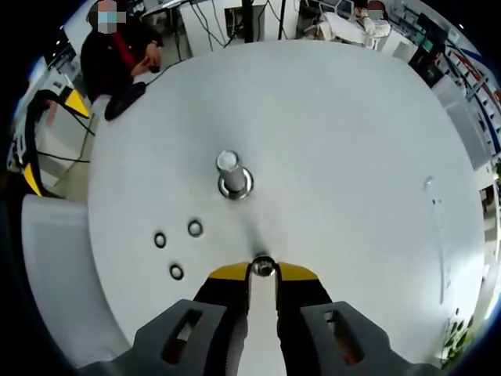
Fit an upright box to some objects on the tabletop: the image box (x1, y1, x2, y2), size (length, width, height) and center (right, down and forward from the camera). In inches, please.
1. silver metal cylinder: [216, 150, 247, 193], [0.7, 0.7, 2.6], [-0.5, -0.3, 5.9] in

